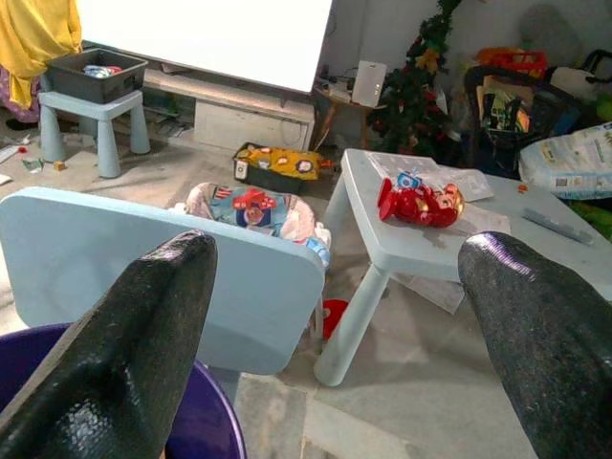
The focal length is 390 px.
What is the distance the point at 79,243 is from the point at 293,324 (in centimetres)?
25.2

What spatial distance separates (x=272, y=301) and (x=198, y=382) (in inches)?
5.16

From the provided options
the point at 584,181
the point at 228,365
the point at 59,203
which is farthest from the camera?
the point at 584,181

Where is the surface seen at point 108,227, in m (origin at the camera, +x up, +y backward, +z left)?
(-0.005, -0.415, 0.204)

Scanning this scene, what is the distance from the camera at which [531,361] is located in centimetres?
7.3

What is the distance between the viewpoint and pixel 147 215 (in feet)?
1.333

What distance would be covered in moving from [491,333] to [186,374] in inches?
2.73

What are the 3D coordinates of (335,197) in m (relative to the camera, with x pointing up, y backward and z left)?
(0.076, -1.184, -0.102)

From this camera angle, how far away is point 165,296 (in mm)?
68

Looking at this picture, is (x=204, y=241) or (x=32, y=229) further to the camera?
(x=32, y=229)

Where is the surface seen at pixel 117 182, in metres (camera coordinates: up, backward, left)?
(0.154, -1.498, 0.703)

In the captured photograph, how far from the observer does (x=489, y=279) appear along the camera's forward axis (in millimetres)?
87

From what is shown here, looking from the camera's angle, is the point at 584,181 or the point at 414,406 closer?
the point at 414,406

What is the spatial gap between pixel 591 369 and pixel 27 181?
1677 mm

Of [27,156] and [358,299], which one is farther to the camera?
[27,156]

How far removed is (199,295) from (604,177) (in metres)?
1.622

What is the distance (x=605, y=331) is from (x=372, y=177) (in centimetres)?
96.0

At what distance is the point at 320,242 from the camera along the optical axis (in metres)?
0.975

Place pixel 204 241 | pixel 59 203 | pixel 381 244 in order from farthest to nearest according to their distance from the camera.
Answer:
1. pixel 381 244
2. pixel 59 203
3. pixel 204 241

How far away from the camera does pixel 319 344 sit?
1.086 m

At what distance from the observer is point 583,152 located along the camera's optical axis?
1.367 meters

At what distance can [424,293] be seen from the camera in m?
1.374

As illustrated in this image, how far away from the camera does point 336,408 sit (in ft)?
3.142
